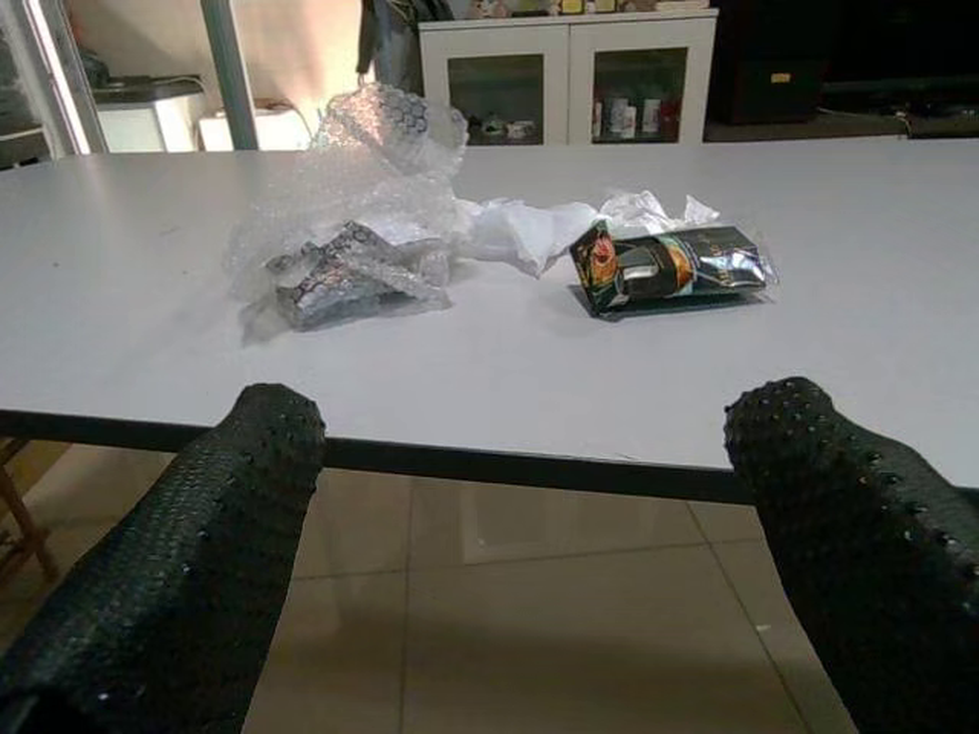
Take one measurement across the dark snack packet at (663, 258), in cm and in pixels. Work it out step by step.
Physical span ~ 9.4 cm
Edges: (577, 272), (755, 245)
Span in pixels = sqrt((755 - 577)**2 + (272 - 245)**2) = 180 px
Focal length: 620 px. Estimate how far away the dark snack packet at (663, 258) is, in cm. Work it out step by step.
Distance from the camera = focal length * physical span / span in pixels = 620 * 9.4 / 180 = 32.4 cm
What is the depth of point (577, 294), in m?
0.341
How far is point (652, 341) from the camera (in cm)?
28.7
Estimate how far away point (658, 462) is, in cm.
21.3
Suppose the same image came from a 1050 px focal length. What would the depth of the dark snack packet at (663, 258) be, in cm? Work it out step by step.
Distance from the camera = focal length * physical span / span in pixels = 1050 * 9.4 / 180 = 54.8 cm
